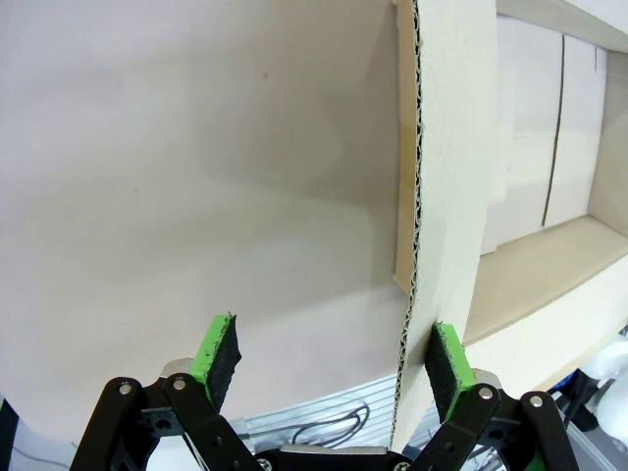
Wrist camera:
[INFO] the spot at pixel <214, 421>-the spot at pixel <29, 119> closer to camera: The spot at pixel <214, 421>
[INFO] deeper object, the spot at pixel <183, 31> vs the spot at pixel <528, 143>: The spot at pixel <528, 143>
[INFO] the spot at pixel <60, 214> camera depth: 211 millimeters
[INFO] the spot at pixel <183, 31> distance from the spot at pixel <270, 61>: 62 millimeters
[INFO] straight-line distance the spot at pixel <60, 214> to the spot at pixel <402, 36>: 284 millimeters
[INFO] estimated depth of the spot at pixel <270, 61>: 217 millimeters
